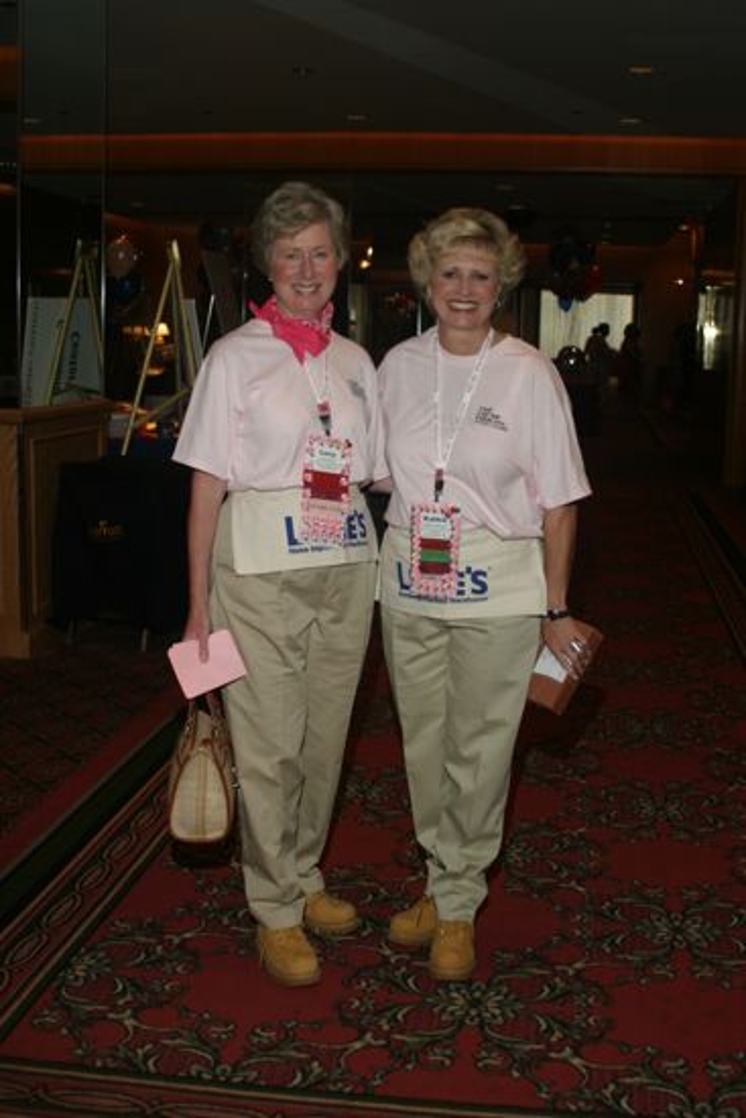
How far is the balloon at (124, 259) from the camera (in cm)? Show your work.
Edge pixels: (123, 233), (122, 278)
Actual size ≈ 26.0 cm
Size in pixels = √((123 - 122)² + (278 - 233)²) = 45 px
Focal length ≈ 1400 px
Depth = focal length × actual size / size in pixels = 1400 × 26.0 / 45 = 808.9 cm
